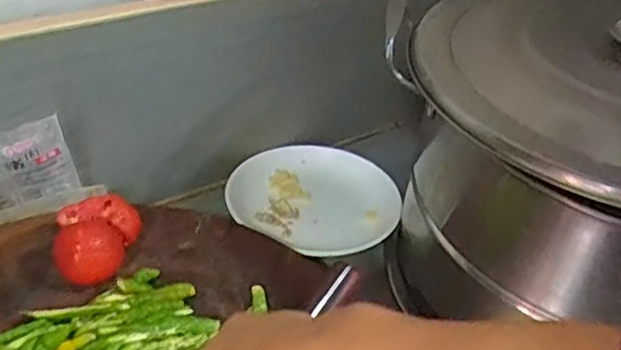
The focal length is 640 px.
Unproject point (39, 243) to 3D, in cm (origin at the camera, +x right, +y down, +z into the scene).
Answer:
(-22.2, 5.6, 52.5)

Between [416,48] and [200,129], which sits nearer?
[416,48]

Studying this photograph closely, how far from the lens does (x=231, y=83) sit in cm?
63.7

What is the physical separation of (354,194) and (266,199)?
9.0cm

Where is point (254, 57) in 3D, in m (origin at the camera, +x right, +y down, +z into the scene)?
(-0.055, -0.116, 0.631)

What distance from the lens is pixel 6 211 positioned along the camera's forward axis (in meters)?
0.53

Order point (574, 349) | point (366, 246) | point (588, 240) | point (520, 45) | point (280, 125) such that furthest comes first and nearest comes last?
point (280, 125) > point (366, 246) > point (520, 45) > point (588, 240) > point (574, 349)

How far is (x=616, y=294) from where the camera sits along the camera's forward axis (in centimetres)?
43.1

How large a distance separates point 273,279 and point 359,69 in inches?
9.33

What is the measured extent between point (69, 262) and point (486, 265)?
1.034 feet

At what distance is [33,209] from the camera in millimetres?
539

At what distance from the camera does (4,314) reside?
1.573 ft

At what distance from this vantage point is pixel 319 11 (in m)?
0.61

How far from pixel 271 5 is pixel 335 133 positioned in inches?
5.93

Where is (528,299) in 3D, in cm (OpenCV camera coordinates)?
(15.8, 9.1, 46.6)

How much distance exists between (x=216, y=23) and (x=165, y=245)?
0.21 meters

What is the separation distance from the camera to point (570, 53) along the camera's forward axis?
462mm

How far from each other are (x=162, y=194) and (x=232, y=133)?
9.3cm

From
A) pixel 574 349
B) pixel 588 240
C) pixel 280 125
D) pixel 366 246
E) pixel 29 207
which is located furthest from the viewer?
pixel 280 125

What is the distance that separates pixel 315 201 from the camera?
64.1 centimetres

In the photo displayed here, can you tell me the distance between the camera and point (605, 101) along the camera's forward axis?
1.422 feet

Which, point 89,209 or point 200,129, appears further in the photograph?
point 200,129

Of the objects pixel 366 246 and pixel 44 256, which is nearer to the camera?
pixel 44 256
